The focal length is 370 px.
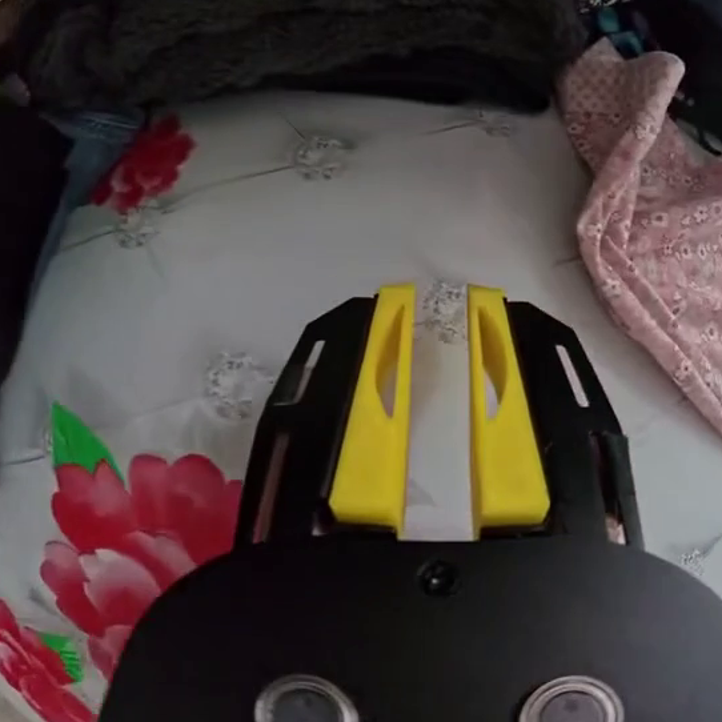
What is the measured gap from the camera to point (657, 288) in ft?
0.632

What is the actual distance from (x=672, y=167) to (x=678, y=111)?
0.323ft

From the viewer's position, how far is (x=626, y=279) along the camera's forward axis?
0.189 meters

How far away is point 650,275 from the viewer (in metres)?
0.194

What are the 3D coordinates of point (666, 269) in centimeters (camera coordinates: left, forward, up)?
(-20.7, 19.4, 5.5)

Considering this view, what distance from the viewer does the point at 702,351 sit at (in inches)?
7.42

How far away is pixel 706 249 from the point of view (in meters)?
0.195

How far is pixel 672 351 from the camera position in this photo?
175 mm

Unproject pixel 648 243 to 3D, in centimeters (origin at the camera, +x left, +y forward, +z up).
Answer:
(-19.3, 19.6, 7.4)

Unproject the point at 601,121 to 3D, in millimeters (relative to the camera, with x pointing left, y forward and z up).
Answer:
(-163, 189, 164)

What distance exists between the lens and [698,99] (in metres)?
0.209

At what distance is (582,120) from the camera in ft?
0.656

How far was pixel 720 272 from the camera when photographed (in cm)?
19.3
